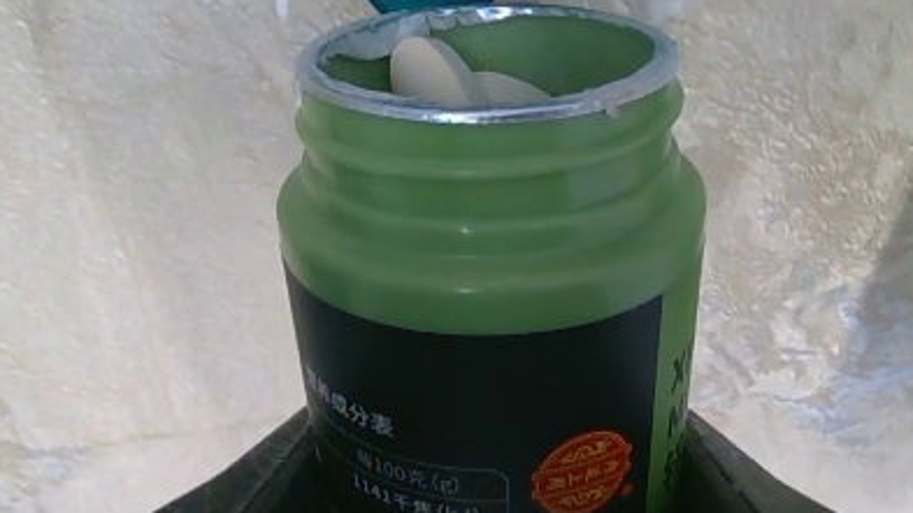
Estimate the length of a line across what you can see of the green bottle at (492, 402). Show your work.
Actual span ≈ 4.5 cm
Edge pixels: (310, 402), (684, 402)
Span in the image = 684 - 310 = 374 px
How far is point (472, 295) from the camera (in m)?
0.088
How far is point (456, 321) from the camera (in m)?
0.090
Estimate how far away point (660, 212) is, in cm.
9.6
